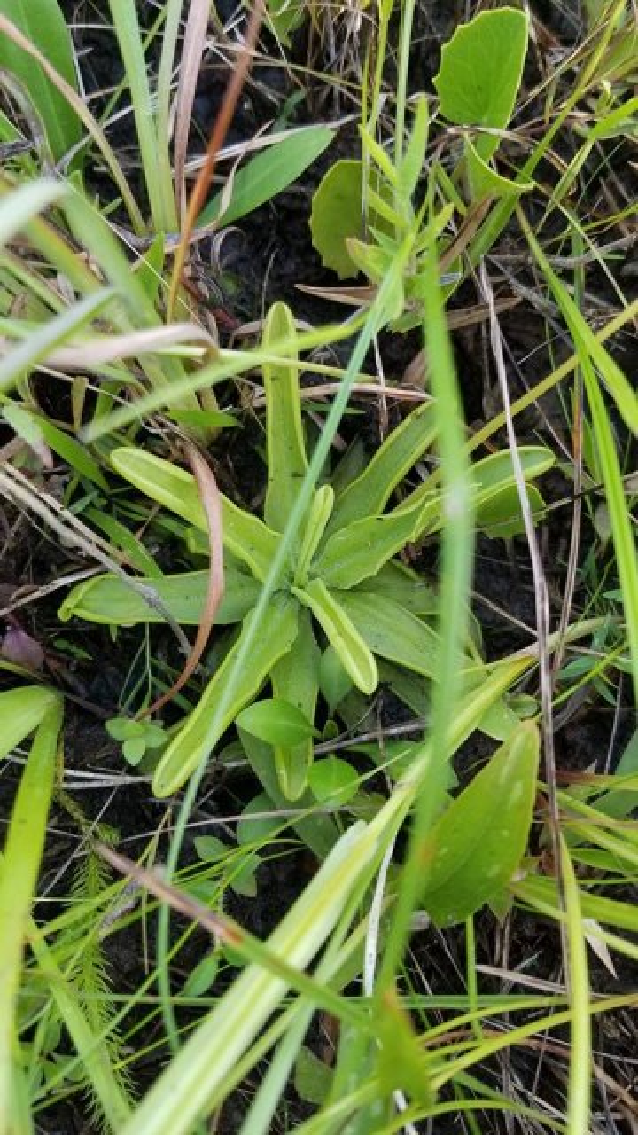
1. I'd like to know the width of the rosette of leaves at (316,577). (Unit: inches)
It's about 4.9 inches across.
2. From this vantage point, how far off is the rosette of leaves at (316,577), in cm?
It's roughly 41.0 centimetres from the lens.
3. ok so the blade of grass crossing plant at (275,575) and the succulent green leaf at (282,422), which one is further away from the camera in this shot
It would be the succulent green leaf.
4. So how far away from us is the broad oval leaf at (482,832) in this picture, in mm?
About 363 millimetres.
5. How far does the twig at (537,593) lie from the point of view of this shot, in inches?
Maybe 15.2 inches.
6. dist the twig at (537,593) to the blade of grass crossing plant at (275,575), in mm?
Just about 82 millimetres.
